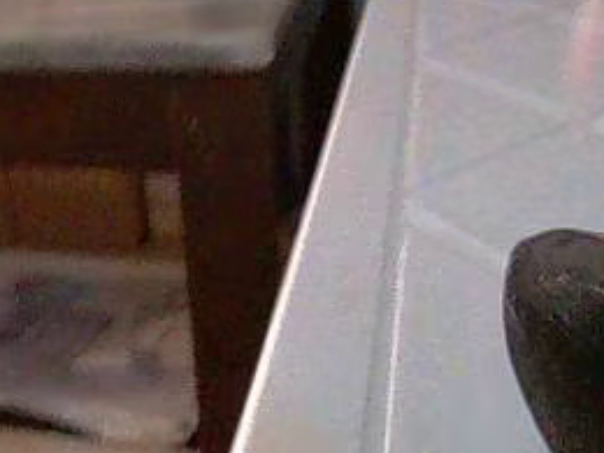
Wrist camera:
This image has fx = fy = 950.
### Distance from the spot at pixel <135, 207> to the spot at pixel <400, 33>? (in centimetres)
64.0

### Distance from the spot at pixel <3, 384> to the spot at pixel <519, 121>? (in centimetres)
75.5

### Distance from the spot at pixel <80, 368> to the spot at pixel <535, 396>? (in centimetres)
94.7

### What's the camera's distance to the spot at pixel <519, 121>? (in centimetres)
38.3

